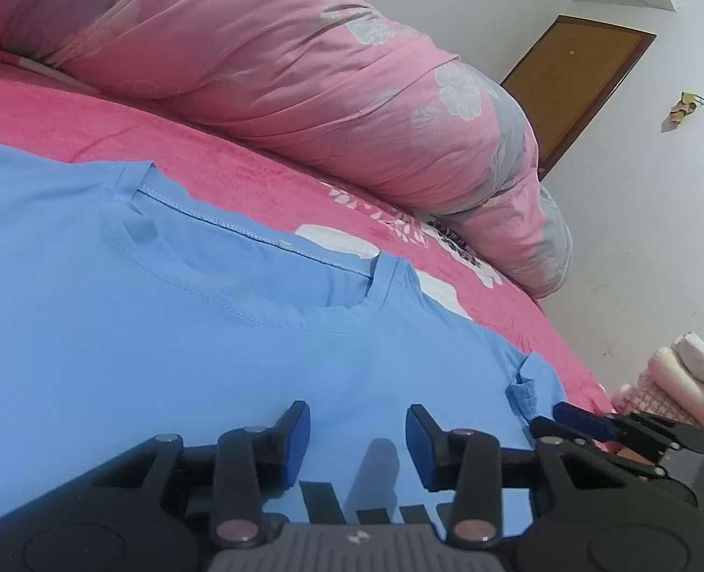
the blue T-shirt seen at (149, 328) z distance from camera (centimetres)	13
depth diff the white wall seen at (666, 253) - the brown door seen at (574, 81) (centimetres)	-61
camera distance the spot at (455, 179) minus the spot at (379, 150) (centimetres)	10
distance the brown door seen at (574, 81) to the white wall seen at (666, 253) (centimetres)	120
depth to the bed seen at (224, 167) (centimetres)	29
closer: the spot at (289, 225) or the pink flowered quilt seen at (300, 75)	spot at (289, 225)
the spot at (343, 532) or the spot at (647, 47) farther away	spot at (647, 47)
